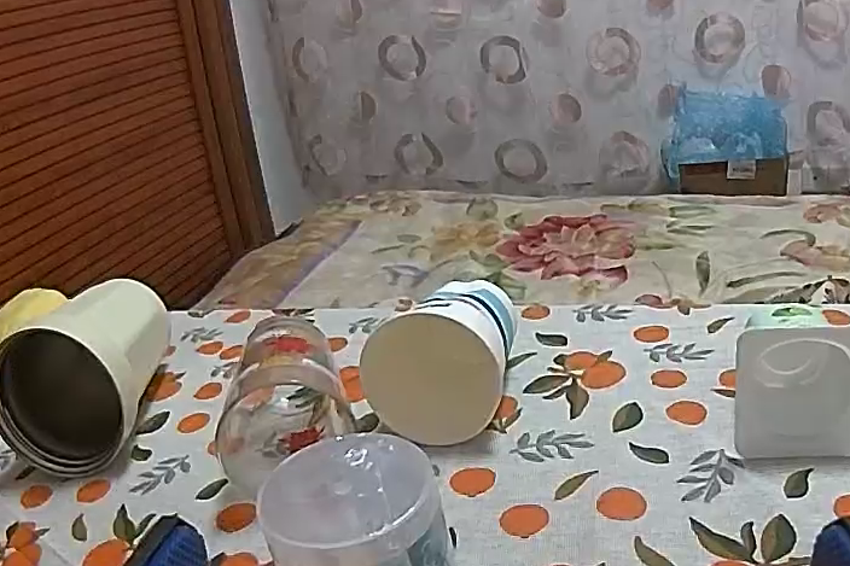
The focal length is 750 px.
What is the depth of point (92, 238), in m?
1.086
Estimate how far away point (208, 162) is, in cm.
139.7
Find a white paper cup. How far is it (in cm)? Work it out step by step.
Position in the image: (429, 363)
Edge pixels: (366, 344), (505, 373)
Size in pixels = √((505 − 366)² + (373 − 344)²) = 142 px
Physical size ≈ 6.8 cm
Depth = focal length × physical size / size in pixels = 750 × 6.8 / 142 = 35.9 cm
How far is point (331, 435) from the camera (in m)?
0.382
